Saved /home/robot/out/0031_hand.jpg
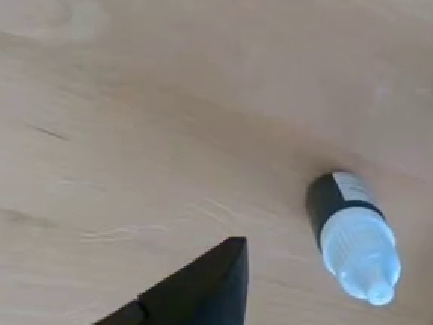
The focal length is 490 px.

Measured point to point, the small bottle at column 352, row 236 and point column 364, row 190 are 2.2 cm apart.
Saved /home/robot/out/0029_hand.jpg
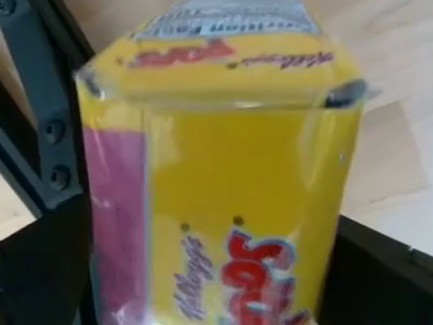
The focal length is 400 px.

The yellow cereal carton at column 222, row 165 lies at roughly 5.9 cm from the camera.
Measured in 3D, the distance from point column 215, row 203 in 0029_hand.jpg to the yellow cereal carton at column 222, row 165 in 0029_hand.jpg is 0.7 cm.
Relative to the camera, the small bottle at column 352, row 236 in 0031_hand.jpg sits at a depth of 11.1 cm.
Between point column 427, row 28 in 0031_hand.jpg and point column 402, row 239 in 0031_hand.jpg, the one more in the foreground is point column 427, row 28 in 0031_hand.jpg.
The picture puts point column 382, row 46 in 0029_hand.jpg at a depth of 17.0 cm.
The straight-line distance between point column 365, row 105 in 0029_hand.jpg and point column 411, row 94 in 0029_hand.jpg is 1.8 cm.
